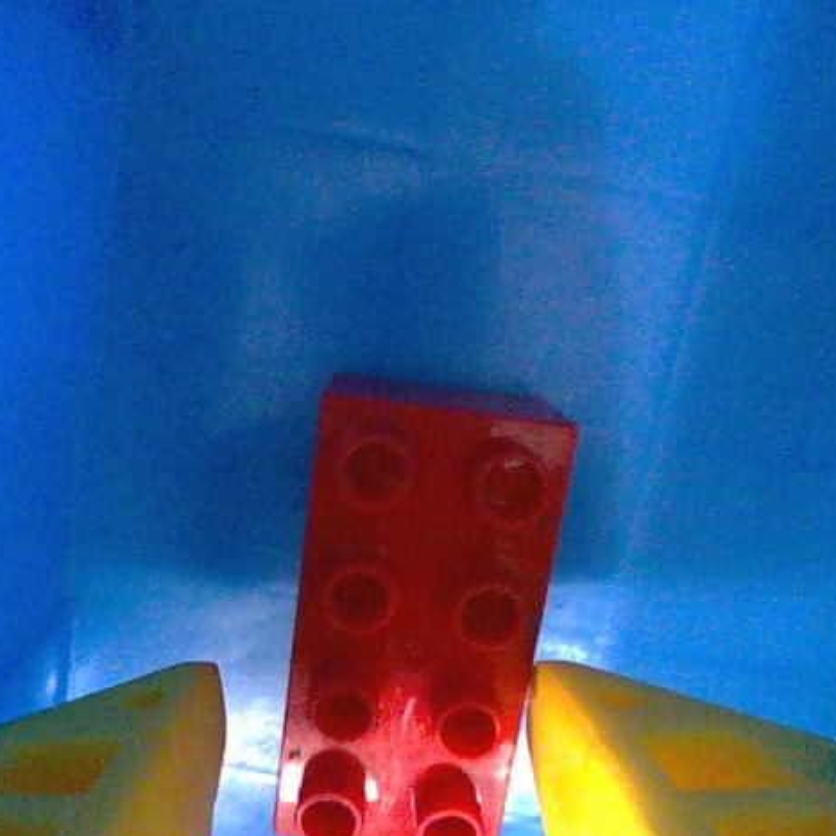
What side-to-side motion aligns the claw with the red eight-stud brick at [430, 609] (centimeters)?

right by 0.7 centimeters

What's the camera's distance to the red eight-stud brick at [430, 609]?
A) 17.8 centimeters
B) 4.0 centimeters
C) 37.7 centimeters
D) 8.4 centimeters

D

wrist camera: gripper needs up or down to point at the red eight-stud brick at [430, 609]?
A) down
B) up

B

